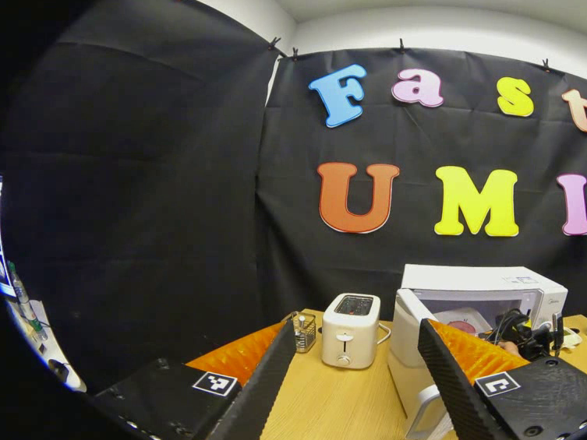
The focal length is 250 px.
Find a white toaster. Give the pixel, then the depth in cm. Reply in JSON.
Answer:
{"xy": [351, 329], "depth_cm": 46.9}

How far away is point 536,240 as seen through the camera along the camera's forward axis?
1.891ft

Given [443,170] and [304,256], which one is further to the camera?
[304,256]

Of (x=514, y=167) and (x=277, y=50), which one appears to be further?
(x=277, y=50)

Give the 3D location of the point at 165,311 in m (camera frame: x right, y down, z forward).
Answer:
(-0.475, 0.351, 0.742)

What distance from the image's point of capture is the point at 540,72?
0.52m

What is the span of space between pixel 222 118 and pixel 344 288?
2.944 ft

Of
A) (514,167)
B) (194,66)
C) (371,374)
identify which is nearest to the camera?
(371,374)

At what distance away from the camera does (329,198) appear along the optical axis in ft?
3.13

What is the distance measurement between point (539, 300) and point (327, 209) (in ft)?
2.58

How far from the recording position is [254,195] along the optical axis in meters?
1.06

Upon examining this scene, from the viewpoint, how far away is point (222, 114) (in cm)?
89.9

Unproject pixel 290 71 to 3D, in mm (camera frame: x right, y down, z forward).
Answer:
(-73, -833, 1049)

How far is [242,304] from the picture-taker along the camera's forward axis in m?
0.99

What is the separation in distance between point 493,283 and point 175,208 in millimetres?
957

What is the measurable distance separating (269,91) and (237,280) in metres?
0.99

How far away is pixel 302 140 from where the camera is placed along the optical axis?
101.2 centimetres

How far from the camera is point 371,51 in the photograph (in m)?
0.91
